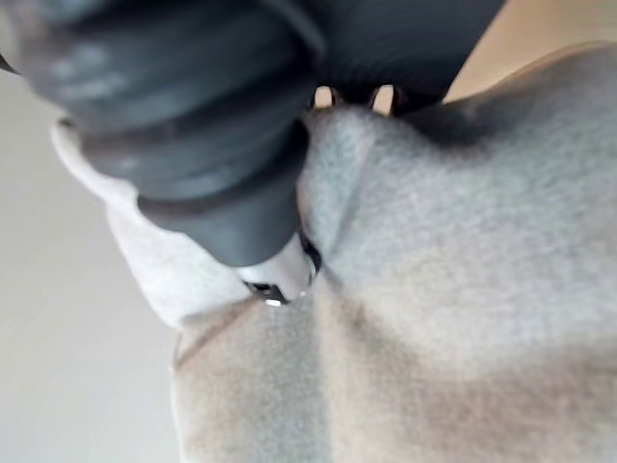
Estimate the true distance between the cushion seen at [463, 288] and point [559, 441]. No need to be exact. Reply in plain English.
Answer:
~5 cm
Estimate the true distance between point [195, 378] and point [518, 371]. No need to be exact. Reply in plain English.
Answer:
~9 cm
Estimate the true distance between point [217, 443] and point [606, 219]. No need to be exact. Reply in plain English.
Answer:
~12 cm
For this image, determine the depth of the cushion seen at [463, 288]. No need to be exact. Reply in plain English.
Answer:
Maybe 7 cm.
what depth is point [217, 443] at
No need to be exact. Reply in plain English.
Answer:
That's 9 cm.
Let me know the depth of point [536, 385]. No need to be exact. Reply in plain English.
Answer:
I'd say 7 cm.
Is it point [195, 378] or point [559, 441] that's closer to the camera? Reply in plain English.
Answer:
Point [559, 441] is in front.
For this image, determine the depth of point [606, 219]. No need to be exact. Reply in plain English.
Answer:
Maybe 6 cm.
